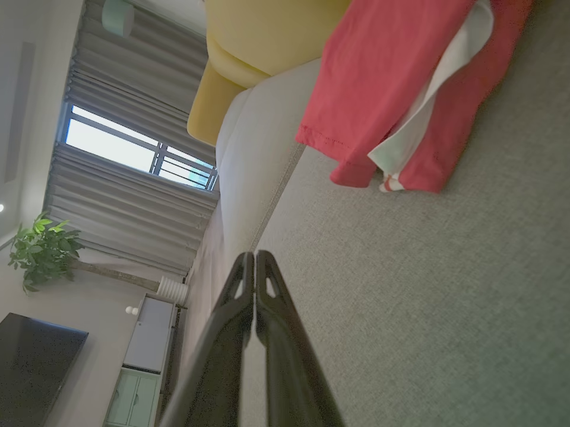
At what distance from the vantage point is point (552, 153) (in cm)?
13.6

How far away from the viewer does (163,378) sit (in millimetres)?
2172

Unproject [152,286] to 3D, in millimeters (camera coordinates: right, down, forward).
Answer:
(-1589, 881, 3311)

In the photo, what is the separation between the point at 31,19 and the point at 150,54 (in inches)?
42.57

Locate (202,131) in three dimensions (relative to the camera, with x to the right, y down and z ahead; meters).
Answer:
(-0.752, -0.744, 2.640)

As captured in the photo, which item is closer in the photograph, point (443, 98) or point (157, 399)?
point (443, 98)

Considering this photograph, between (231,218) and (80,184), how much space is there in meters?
3.571

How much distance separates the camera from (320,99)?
273mm

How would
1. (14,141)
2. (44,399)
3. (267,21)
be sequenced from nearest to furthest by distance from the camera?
(267,21), (44,399), (14,141)

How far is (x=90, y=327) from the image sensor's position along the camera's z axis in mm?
2595

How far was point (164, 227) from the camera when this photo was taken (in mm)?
3799

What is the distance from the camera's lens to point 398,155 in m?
0.180

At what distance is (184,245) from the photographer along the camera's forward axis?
393.0 cm

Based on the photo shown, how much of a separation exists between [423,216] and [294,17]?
0.570 m

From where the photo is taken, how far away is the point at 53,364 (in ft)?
6.720

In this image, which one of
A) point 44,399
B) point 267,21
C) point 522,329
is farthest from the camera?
point 44,399

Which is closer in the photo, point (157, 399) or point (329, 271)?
point (329, 271)

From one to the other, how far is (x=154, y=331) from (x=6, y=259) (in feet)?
6.413

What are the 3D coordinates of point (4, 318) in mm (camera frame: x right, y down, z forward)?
(-2442, 910, 2169)

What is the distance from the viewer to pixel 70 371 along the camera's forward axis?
6.806 ft

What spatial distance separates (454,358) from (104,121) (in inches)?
159.58

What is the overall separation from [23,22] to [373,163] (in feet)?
12.007

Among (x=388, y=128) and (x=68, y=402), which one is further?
(x=68, y=402)
